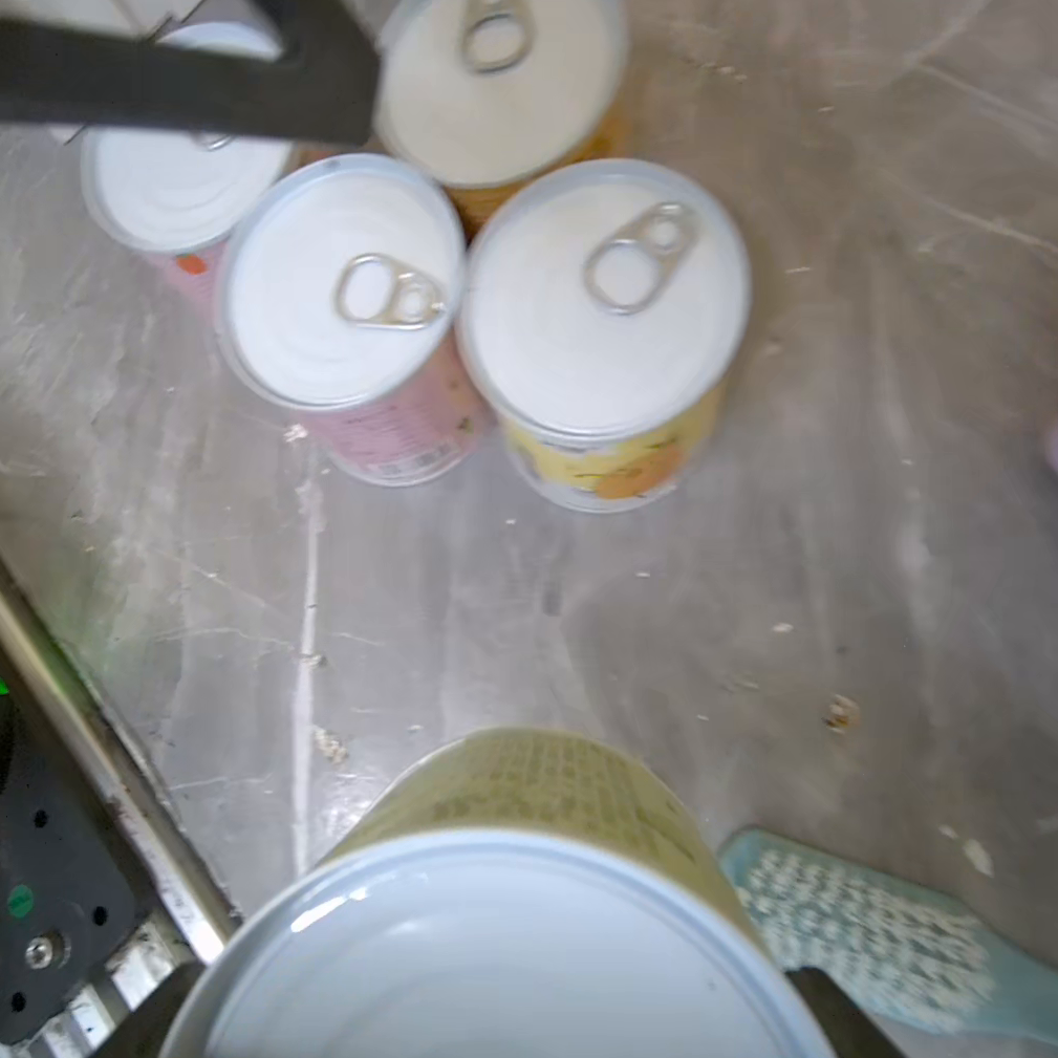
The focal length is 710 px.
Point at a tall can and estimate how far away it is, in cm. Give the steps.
Location: (608, 270)
Edges: (465, 299), (730, 365)
Apparent size = √((730 - 465)² + (365 - 299)²) = 273 px
Physical size ≈ 7.2 cm
Depth = focal length × physical size / apparent size = 710 × 7.2 / 273 = 18.7 cm
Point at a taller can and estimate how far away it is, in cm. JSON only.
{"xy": [503, 42], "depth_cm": 20.8}
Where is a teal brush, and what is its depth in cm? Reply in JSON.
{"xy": [916, 959], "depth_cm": 19.3}
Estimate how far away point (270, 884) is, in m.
0.242
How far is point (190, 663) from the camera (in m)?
0.263
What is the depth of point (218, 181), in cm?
21.9
